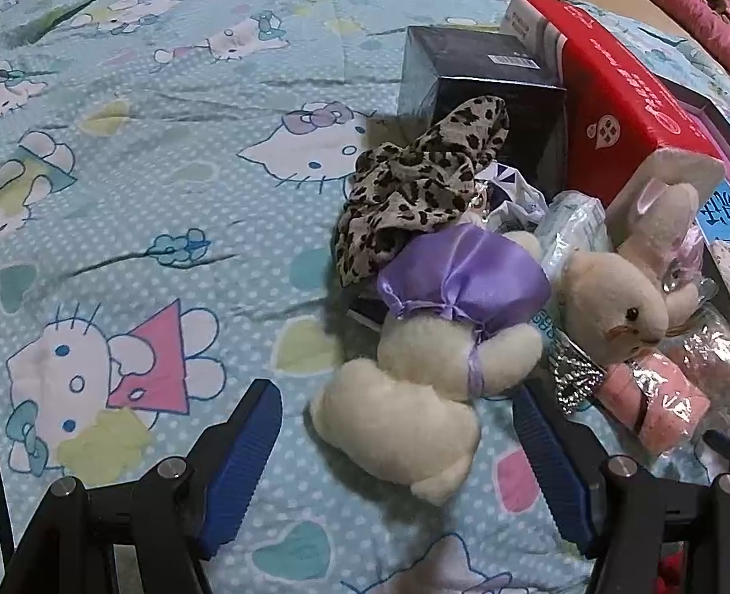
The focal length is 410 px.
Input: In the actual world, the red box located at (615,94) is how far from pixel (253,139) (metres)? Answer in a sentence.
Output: The red box located at (615,94) and pixel (253,139) sit about 0.197 m from each other.
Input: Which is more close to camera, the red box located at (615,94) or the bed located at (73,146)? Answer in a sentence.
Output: Of the bed located at (73,146) and the red box located at (615,94), the one nearer the lens is the red box.
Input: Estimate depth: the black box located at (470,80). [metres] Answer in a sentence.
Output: Along the camera's viewing axis, the black box located at (470,80) is 0.171 m out.
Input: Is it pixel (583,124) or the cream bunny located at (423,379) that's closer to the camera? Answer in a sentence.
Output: Comparing how far pixel (583,124) and the cream bunny located at (423,379) are from the camera, the nearer is the cream bunny located at (423,379).
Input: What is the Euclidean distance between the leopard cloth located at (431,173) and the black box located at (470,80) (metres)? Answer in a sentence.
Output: A string stretched from the leopard cloth located at (431,173) to the black box located at (470,80) would measure 0.064 m.
